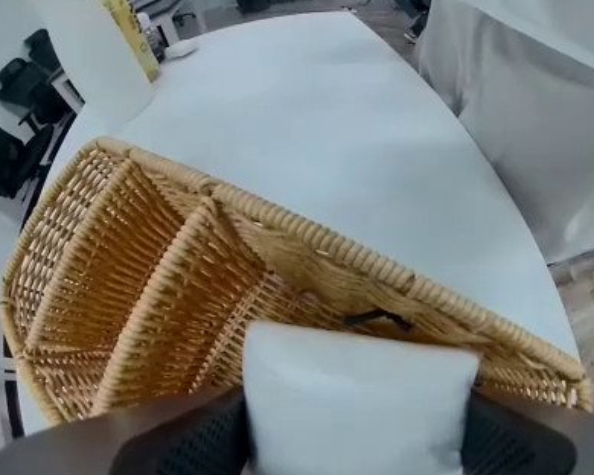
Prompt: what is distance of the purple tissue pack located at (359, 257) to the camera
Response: not in frame

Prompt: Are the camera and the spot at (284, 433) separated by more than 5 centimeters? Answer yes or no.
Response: yes

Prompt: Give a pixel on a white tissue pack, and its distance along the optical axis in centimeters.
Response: (357, 423), 5.7 centimeters

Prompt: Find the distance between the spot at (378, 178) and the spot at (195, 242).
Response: 16.2 centimeters

